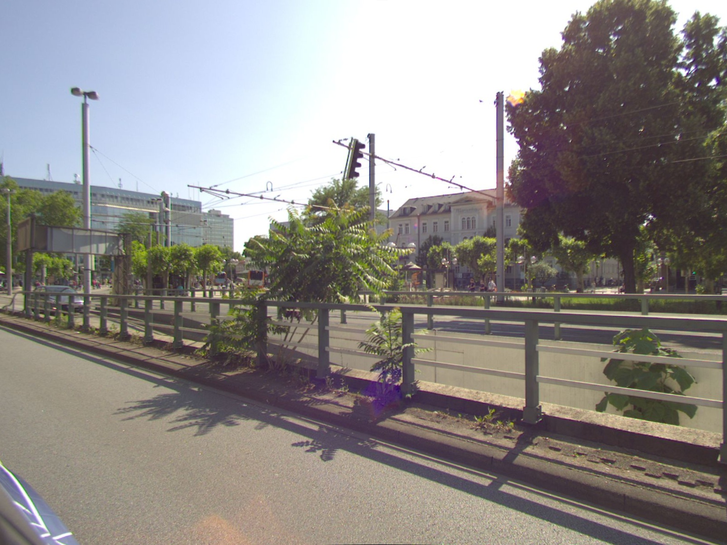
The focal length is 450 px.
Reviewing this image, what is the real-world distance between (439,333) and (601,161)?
13.1m

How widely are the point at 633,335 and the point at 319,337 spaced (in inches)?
322

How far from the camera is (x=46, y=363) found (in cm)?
826

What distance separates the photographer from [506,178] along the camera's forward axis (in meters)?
23.9

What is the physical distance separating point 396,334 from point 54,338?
361 inches

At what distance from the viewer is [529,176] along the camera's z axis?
23.0 meters

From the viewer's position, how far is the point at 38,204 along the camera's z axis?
76025mm

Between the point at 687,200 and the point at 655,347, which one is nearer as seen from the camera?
the point at 655,347

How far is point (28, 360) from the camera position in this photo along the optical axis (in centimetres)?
866

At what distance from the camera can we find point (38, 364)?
8.20m

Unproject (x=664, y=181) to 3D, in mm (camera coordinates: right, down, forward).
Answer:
(12149, -3565, 17683)

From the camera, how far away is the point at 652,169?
1743 cm

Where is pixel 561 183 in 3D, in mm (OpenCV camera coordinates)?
(9339, -4087, 20884)

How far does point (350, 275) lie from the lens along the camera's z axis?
287 inches

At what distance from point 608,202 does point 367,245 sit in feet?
55.4

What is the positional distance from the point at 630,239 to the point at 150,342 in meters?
21.8

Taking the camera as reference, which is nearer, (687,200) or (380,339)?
(380,339)

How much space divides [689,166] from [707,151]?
47.6 inches

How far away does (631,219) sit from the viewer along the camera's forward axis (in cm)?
2021

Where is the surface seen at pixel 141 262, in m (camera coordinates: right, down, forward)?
(-21.58, -0.97, 45.38)

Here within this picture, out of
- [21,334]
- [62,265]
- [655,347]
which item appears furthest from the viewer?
[62,265]

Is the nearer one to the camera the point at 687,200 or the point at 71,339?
the point at 71,339

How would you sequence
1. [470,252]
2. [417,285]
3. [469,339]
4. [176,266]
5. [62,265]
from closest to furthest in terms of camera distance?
[469,339] → [417,285] → [176,266] → [470,252] → [62,265]
